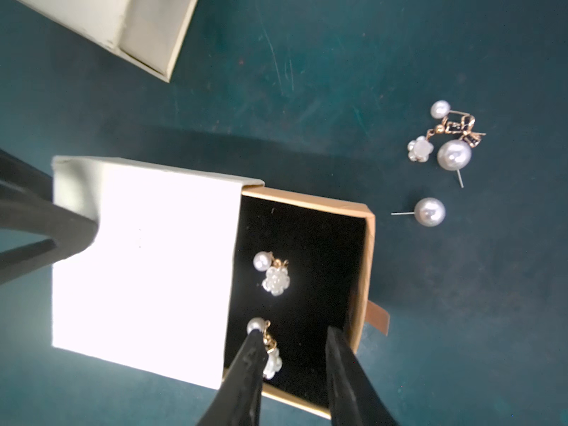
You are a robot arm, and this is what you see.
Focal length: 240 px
In the wrist camera's image, what's the vertical gap between the pearl stud near <429, 212> and the gripper's pointing direction?
Answer:
0.034 meters up
How far in the gripper's pointing direction does the pearl stud near <429, 212> lie beyond the fingertips?
Answer:
about 0.043 meters
lateral delta fingertips to the pearl stud near <429, 212>
Answer:
0.070 meters to the right
